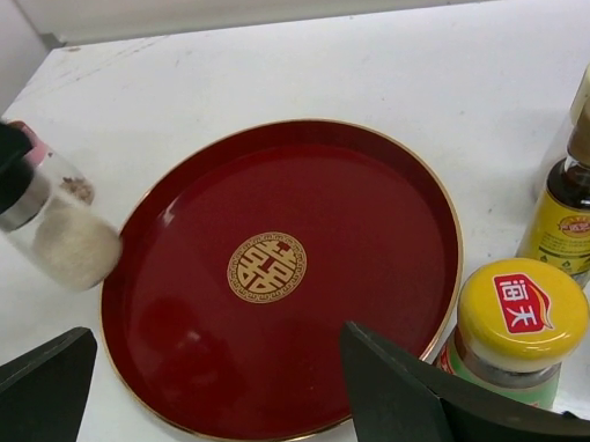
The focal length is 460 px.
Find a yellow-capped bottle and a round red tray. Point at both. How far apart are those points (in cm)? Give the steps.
Yellow-capped bottle: pixel (523, 312), depth ≈ 12.7 cm
Round red tray: pixel (296, 228), depth ≈ 40.2 cm
Gap in the image plane ≈ 5.8 cm
Depth gap = 40.2 - 12.7 = 27.5 cm
Total distance = √(gap in the image plane² + depth gap²) = √(5.8² + 27.5²) = 28.1 cm
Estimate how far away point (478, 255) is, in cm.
33.7
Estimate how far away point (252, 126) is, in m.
0.493
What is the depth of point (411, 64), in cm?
45.9
